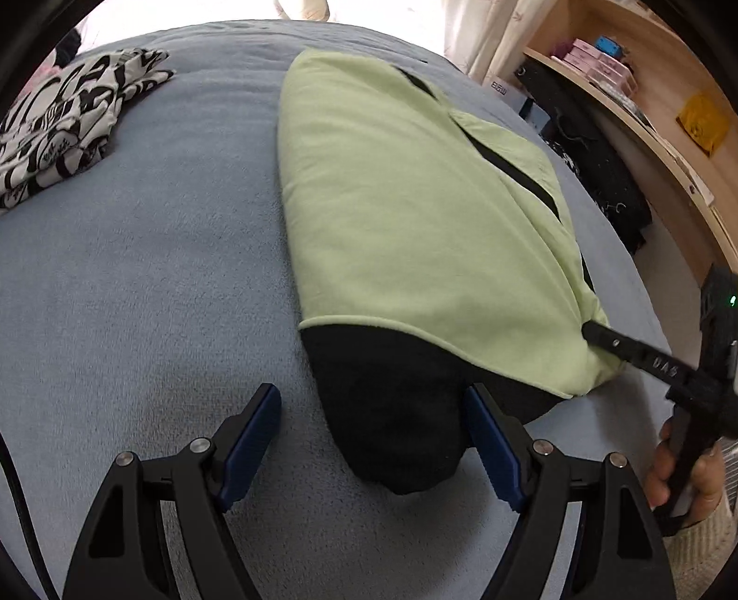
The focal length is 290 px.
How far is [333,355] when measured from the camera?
10.0cm

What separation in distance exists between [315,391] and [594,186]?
3.427 feet

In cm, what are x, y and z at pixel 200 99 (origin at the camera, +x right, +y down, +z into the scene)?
(-17.9, -21.8, 21.3)

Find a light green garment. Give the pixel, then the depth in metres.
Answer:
[416, 206], 0.128 metres

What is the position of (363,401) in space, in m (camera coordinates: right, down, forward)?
(-0.002, 0.035, 0.095)

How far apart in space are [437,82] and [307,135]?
515 millimetres

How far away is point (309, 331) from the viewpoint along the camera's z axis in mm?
106

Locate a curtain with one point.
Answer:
[487,29]

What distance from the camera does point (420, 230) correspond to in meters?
0.122

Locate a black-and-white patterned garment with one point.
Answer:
(56, 122)

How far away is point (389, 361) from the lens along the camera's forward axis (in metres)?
0.096

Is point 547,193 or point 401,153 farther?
point 547,193

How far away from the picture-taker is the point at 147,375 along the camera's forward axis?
0.092m

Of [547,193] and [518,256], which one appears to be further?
[547,193]

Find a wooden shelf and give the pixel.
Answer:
(651, 90)

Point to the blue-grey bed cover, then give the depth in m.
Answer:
(159, 254), 0.122 m

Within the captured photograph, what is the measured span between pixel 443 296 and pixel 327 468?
81 mm

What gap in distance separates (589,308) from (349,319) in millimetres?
224

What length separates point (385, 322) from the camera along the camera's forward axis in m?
0.100

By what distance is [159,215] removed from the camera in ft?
0.439

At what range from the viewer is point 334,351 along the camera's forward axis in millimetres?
100

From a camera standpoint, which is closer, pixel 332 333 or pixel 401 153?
pixel 332 333
